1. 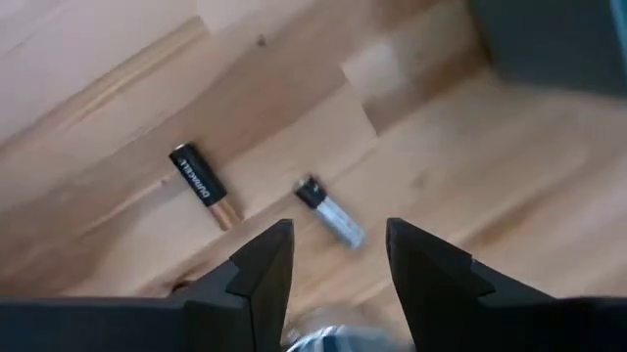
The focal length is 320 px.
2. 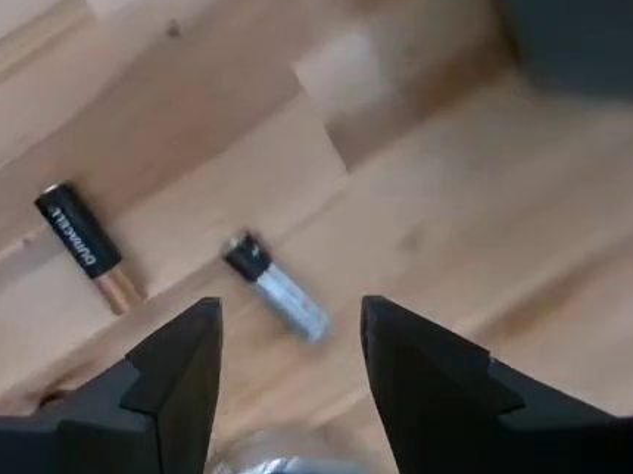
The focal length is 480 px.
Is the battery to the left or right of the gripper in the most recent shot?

Left.

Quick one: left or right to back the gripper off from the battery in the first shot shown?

Right.

